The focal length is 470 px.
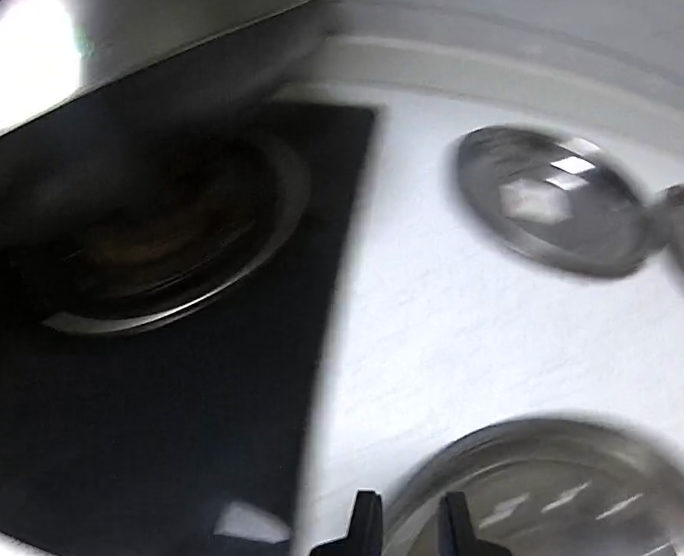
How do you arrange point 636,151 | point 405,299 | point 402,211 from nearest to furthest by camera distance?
point 405,299 → point 402,211 → point 636,151

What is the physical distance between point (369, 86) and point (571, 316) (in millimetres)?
261

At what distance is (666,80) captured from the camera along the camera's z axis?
1.099 ft

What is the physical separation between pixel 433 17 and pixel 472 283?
9.99 inches

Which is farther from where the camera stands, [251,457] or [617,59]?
[617,59]

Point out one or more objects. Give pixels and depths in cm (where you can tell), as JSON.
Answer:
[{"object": "large steel plate", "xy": [579, 555]}, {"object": "black cooktop", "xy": [112, 402], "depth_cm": 20.1}, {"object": "lidded wok", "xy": [74, 65]}]

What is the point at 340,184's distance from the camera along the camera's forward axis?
29.1cm

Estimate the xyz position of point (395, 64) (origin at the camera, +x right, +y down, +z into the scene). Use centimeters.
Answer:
(4.0, -19.1, 38.4)

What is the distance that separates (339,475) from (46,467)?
0.467ft

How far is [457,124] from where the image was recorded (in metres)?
0.337

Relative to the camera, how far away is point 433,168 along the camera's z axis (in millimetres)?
302

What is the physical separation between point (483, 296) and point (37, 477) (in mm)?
243

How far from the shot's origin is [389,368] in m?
0.212

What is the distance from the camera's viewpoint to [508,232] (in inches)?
10.02

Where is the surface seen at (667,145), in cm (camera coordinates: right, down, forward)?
(30.5, -14.9, 36.8)

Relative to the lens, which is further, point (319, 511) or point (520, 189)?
point (520, 189)

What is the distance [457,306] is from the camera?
23.4 centimetres

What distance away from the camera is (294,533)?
16.7cm
